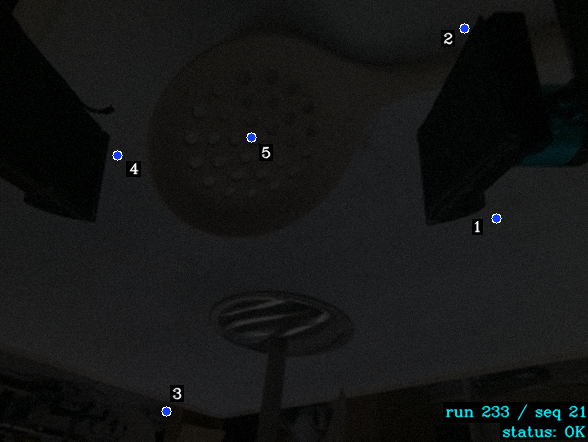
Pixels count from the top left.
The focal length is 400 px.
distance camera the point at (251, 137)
197 mm

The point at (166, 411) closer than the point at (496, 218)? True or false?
False

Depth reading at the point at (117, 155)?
250 mm

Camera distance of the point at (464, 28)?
172 mm

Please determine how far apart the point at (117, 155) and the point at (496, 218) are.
249 mm

